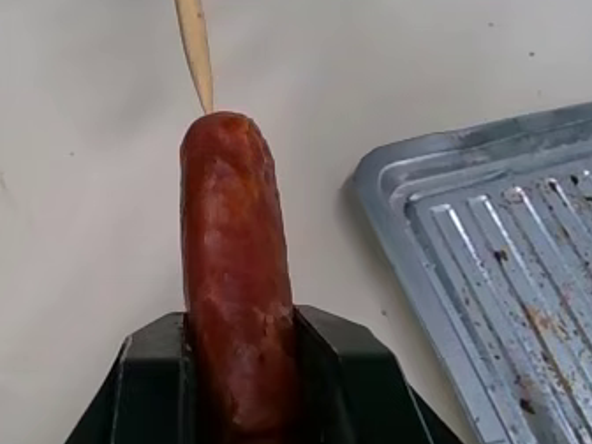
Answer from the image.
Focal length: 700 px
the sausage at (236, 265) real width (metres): 0.014
